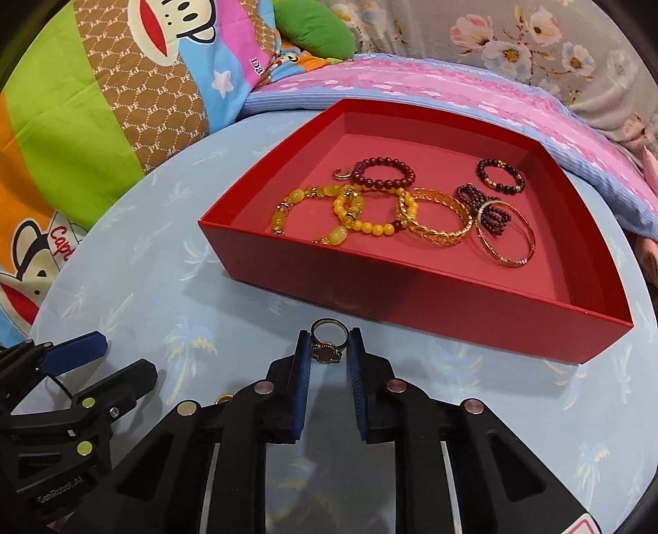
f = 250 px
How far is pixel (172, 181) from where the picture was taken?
~10 inches
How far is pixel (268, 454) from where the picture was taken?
~4 inches
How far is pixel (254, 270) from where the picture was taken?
~5 inches
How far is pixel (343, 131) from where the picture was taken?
~11 inches
